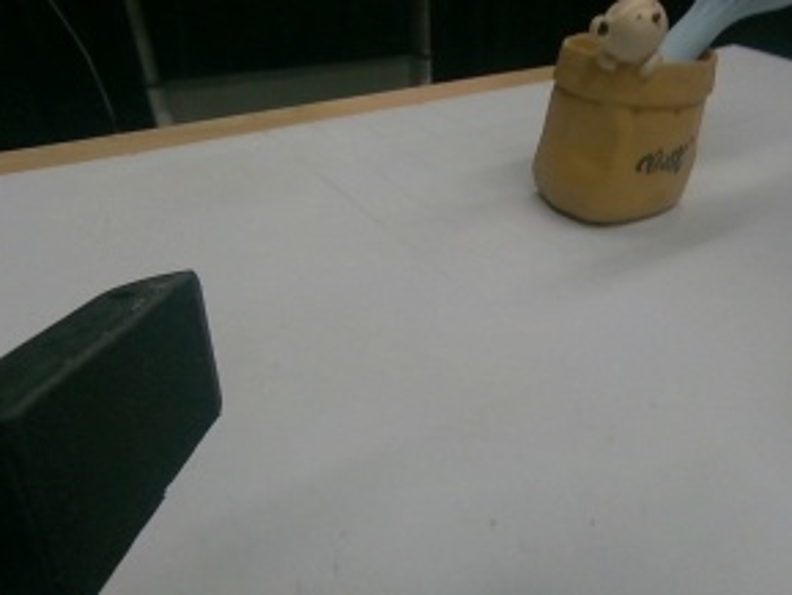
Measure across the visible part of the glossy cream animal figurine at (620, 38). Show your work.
Physical size ≈ 2.6 cm
Opposite edges: (598, 38), (661, 38)
Size in pixels = 661 − 598 = 63 px
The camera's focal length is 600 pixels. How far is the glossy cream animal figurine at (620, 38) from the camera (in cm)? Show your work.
Distance from the camera = focal length × physical size / size in pixels = 600 × 2.6 / 63 = 24.8 cm
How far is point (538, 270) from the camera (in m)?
0.265
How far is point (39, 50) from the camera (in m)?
1.252
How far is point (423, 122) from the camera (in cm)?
41.8
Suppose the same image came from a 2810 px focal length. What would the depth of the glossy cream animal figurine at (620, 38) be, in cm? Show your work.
Distance from the camera = focal length × physical size / size in pixels = 2810 × 2.6 / 63 = 116.0 cm
